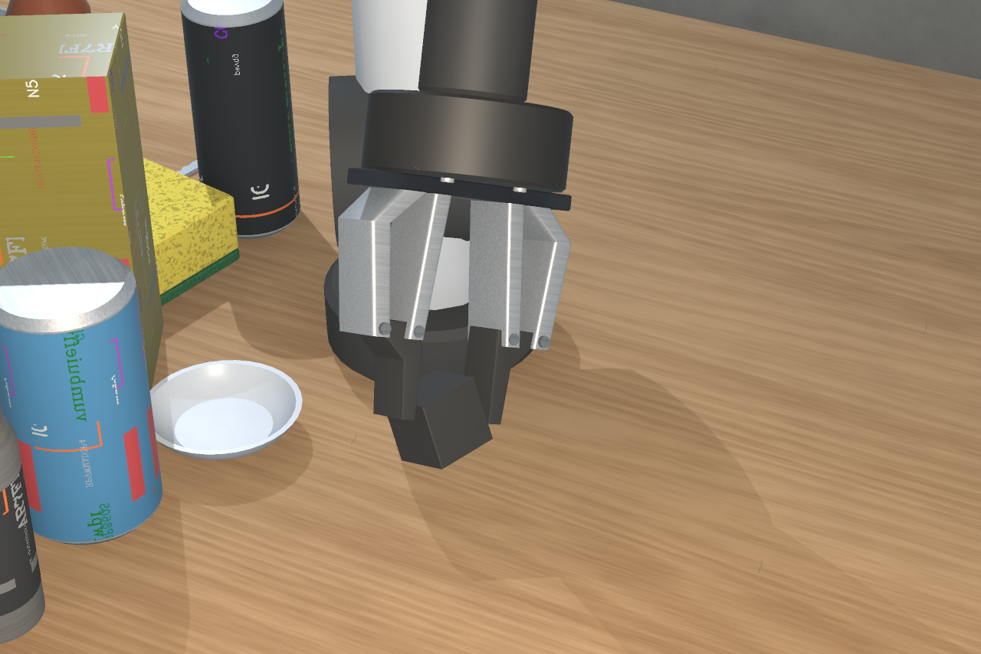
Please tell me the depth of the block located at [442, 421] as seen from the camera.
86.0 centimeters.
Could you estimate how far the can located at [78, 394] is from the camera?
101.8 centimeters.
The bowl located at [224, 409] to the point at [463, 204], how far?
15.5 centimeters.
